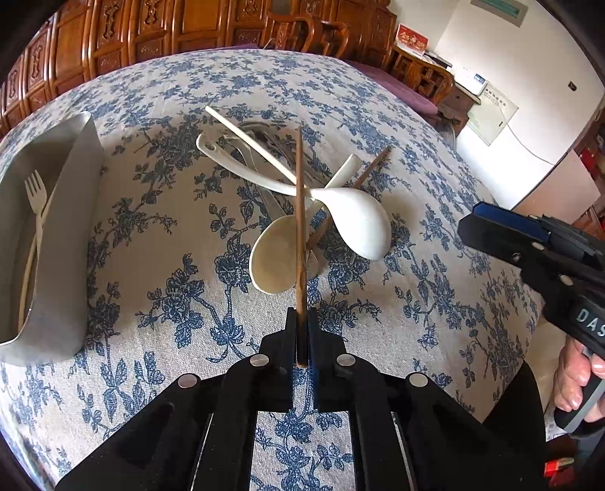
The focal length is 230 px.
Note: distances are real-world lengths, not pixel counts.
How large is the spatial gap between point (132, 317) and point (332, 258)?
13.6 cm

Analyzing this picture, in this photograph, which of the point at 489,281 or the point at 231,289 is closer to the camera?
the point at 231,289

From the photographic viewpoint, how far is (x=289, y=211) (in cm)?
16.9

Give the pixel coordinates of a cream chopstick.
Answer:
[251,142]

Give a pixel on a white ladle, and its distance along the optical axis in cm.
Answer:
(359, 223), 15.0 cm

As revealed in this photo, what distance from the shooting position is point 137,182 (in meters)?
0.150

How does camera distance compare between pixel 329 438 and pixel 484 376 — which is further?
pixel 484 376

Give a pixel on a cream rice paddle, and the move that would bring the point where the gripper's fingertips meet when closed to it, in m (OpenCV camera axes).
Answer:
[274, 257], offset (-0.014, -0.035, -0.006)

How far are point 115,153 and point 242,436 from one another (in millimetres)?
257

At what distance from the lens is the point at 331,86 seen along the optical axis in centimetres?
33.6

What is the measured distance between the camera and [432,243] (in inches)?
7.62

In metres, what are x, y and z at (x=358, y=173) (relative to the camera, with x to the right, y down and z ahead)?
(0.055, -0.082, 0.213)

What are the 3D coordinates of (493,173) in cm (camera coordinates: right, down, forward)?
(133.3, -58.3, 112.9)

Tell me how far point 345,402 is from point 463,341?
15.0cm

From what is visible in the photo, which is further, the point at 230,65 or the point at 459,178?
the point at 230,65

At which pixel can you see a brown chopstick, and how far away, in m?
(300, 227), 0.138 m

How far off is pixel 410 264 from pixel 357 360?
12.2cm

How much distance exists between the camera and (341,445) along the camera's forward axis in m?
0.100

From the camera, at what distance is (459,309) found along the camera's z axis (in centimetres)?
16.5

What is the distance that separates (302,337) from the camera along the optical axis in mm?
106

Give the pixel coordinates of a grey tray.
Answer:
(72,242)

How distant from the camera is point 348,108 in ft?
0.961

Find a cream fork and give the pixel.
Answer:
(36, 196)
